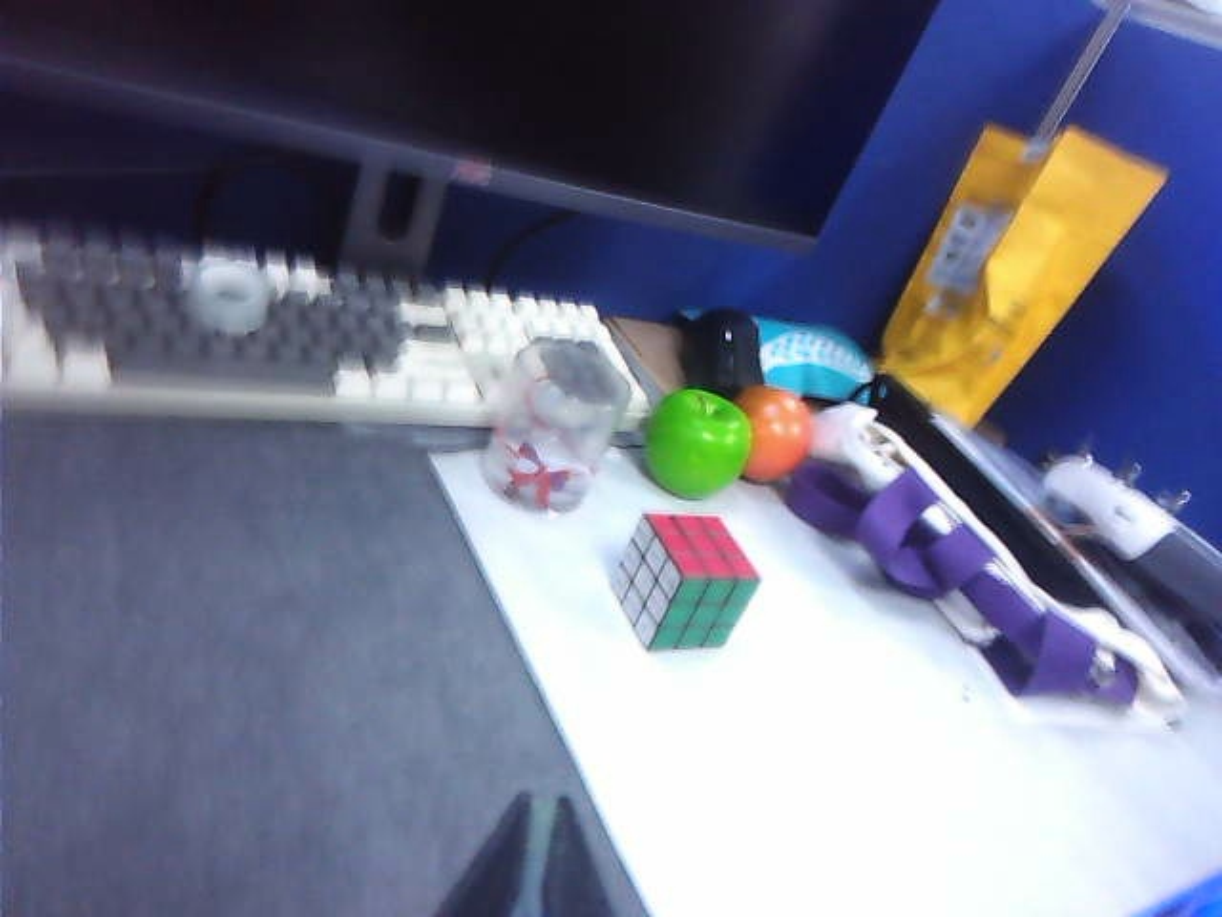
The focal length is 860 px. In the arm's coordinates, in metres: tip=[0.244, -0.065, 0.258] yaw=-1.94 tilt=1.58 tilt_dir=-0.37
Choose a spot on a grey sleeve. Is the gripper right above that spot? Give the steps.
Grey sleeve: pixel (212, 669)
Spot straight below the gripper: below the picture
Gap right in the picture ≈ -0.106 m
Gap up in the picture ≈ 0.210 m
Picture right, in the arm's axes = (cos(yaw), sin(yaw)) = (cos(-1.94), sin(-1.94)) = (-0.361, -0.933)
Picture up, in the arm's axes = (-sin(yaw), cos(yaw)) = (0.933, -0.361)
Move = gap right × picture right + gap up × picture up = -0.106 × (-0.361, -0.933) + 0.210 × (0.933, -0.361) = (0.234, 0.023) m
New position = tip + move = (0.244, -0.065) + (0.234, 0.023) = (0.478, -0.042) m
Length of the move = √(0.234² + 0.023²) = 0.235 m
Lined up (within 0.02 m)? 0.235 ≥ 0.02, so no
